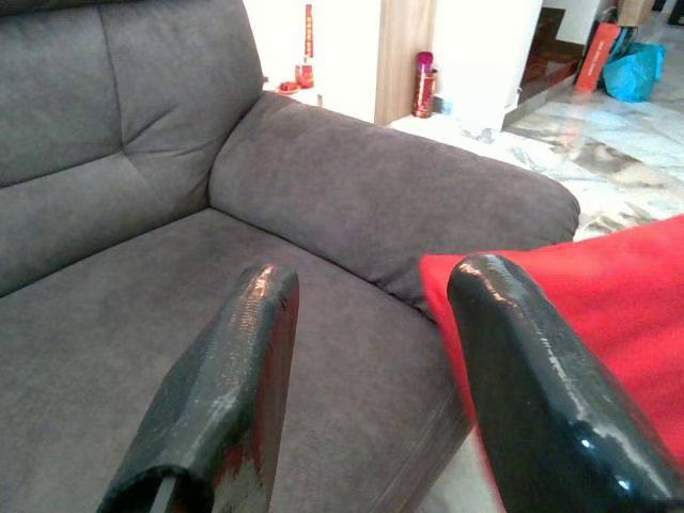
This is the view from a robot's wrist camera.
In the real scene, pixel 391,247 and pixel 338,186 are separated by 13 centimetres, point to point.
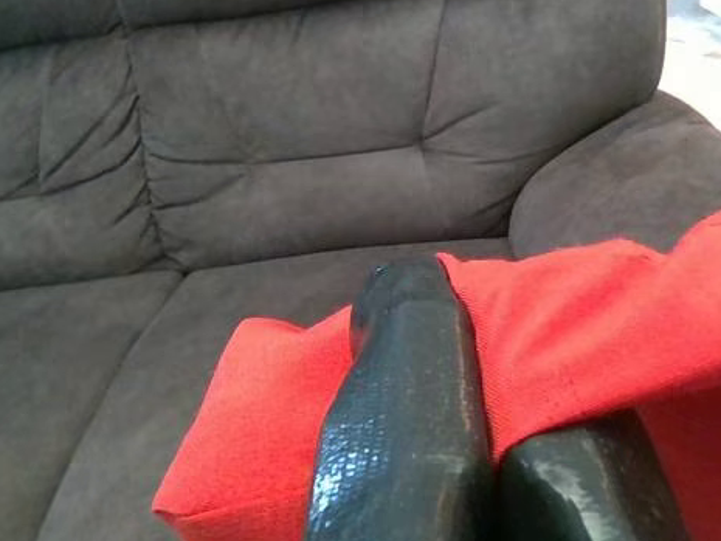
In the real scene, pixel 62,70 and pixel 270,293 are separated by 41 centimetres, point to point.
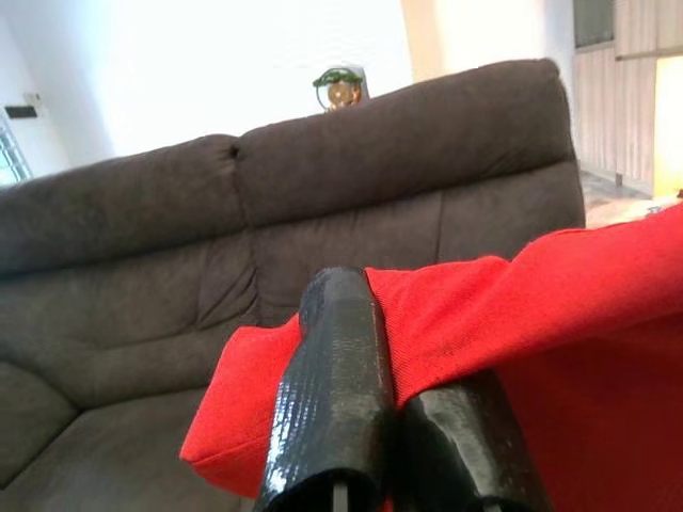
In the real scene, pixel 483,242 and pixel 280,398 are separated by 84 centimetres, point to point.
